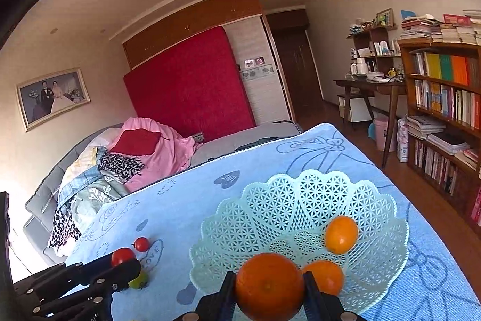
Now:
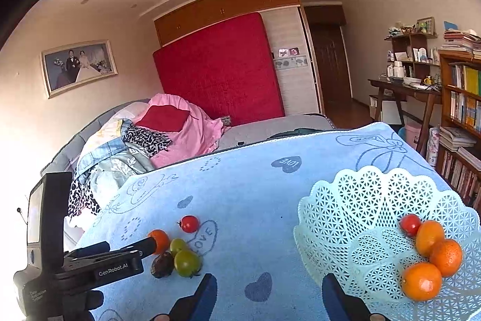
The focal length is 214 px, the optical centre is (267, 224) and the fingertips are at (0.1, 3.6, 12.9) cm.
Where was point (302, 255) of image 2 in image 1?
[198, 266]
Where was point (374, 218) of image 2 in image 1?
[288, 223]
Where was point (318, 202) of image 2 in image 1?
[225, 218]
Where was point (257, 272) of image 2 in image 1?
[188, 280]
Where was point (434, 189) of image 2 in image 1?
[347, 182]
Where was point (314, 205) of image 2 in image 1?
[220, 221]
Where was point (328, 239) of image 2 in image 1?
[237, 249]
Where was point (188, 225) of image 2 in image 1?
[139, 246]
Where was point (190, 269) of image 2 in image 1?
[138, 283]
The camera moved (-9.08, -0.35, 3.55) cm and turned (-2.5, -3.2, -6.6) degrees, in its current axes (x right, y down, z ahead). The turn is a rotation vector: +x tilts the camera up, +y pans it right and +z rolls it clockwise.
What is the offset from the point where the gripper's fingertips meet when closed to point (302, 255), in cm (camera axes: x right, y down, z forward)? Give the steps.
Same point in image 1: (198, 266)
Lens distortion: small
Corrected for the turn = (198, 266) rotated by (2.5, 3.2, 6.6) degrees = (208, 248)
Parallax in x = 208 - 302 = -94 px
Pixels from centre = 208 - 267 = -59 px
Depth = (focal length * move right - pixels from centre * move ahead) / parallax = (214 * (-9.08) - (-59) * 3.55) / (-94) = (-1943.12 - (-209.45)) / (-94) = -1733.67 / (-94) = 18.4 cm
Right of the camera = (x - centre x) * depth / focal length = (302 - 267) * 18.4 / 214 = 3.0 cm
Down from the camera = (y - centre y) * depth / focal length = (255 - 224) * 18.4 / 214 = 2.7 cm
Offset = (right, down, depth) - fingertips = (3.0, 2.7, 18.4) - (0.1, 3.6, 12.9) = (2.9, -0.9, 5.5) cm
Is that point where the fingertips would close? no
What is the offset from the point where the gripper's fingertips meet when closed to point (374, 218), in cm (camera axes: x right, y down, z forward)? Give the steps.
Same point in image 1: (288, 223)
Lens distortion: too large to triangulate
Estimated depth ~ 24.9 cm
Right of the camera ~ 13.7 cm
Down from the camera ~ -0.7 cm
Offset = (right, down, depth) - fingertips = (13.7, -0.7, 24.9) - (0.1, 3.6, 12.9) = (13.6, -4.3, 12.0) cm
Is that point where the fingertips would close? no
